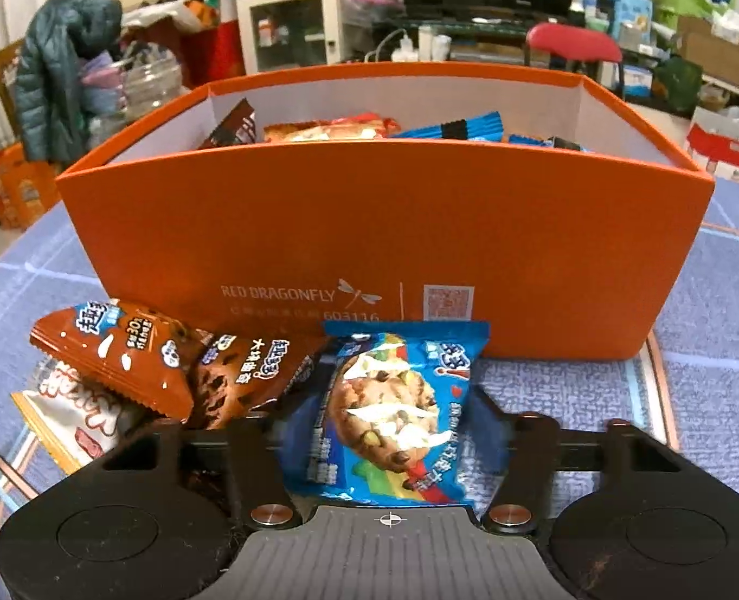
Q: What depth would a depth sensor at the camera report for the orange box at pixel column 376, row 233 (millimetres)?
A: 144
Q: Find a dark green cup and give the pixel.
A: not in frame
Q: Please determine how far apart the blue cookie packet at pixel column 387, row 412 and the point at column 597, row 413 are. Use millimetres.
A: 102
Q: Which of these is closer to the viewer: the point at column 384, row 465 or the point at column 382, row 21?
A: point at column 384, row 465
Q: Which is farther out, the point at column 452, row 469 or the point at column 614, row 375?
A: point at column 614, row 375
